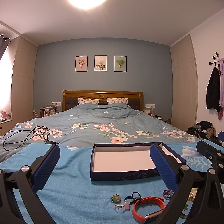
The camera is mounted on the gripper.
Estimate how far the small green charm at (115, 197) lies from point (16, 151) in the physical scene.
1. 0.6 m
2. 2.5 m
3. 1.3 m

1

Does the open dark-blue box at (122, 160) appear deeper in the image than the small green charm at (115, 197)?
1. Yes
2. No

1

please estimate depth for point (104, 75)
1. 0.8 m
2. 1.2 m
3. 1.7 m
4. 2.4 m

4

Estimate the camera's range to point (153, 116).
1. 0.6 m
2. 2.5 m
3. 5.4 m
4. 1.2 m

2

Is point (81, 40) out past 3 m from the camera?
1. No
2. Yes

1

